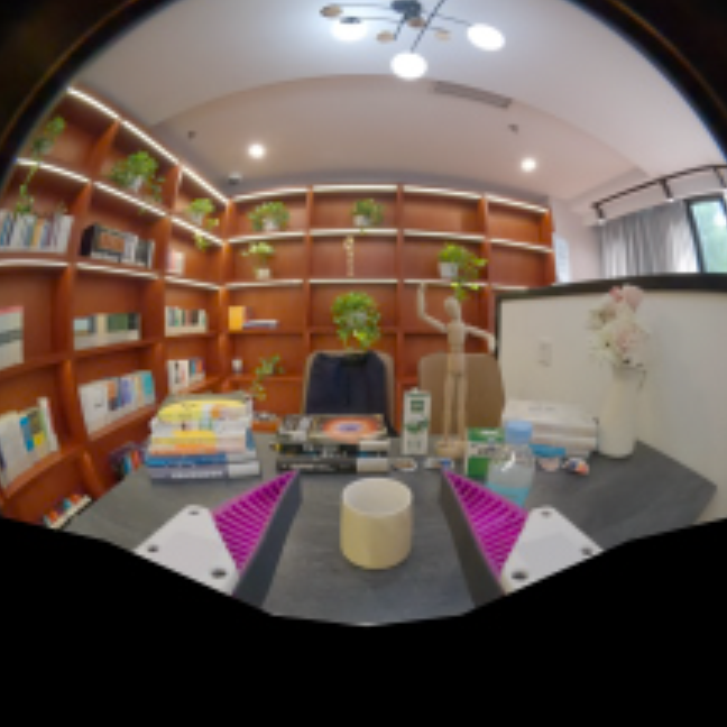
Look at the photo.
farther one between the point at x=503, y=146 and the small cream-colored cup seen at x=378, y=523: the point at x=503, y=146
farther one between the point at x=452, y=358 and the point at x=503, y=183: the point at x=503, y=183
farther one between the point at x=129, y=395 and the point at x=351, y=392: the point at x=129, y=395
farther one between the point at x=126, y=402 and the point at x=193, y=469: the point at x=126, y=402
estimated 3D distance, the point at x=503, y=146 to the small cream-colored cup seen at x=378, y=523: 248 cm
